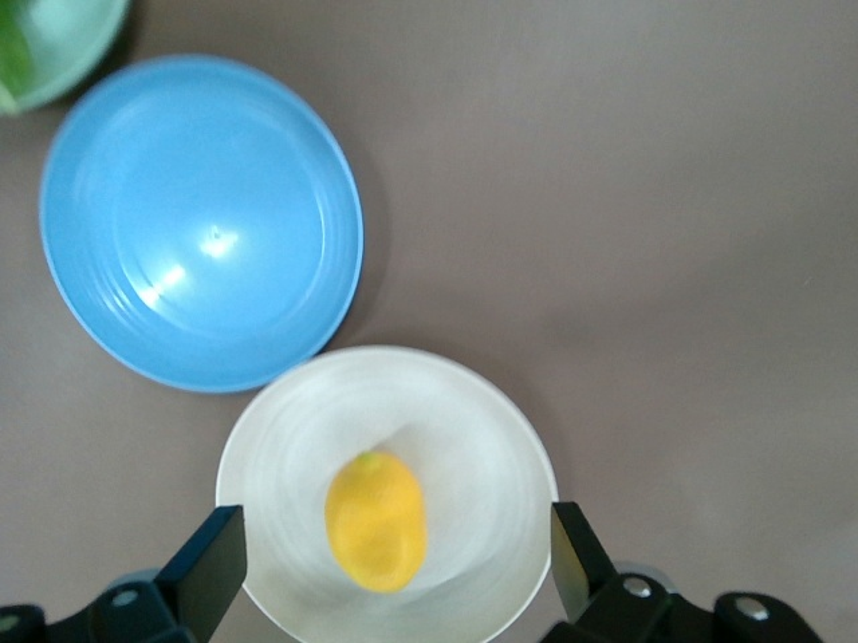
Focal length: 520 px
Q1. How broad is the lemon, in mm?
A1. Approx. 60 millimetres

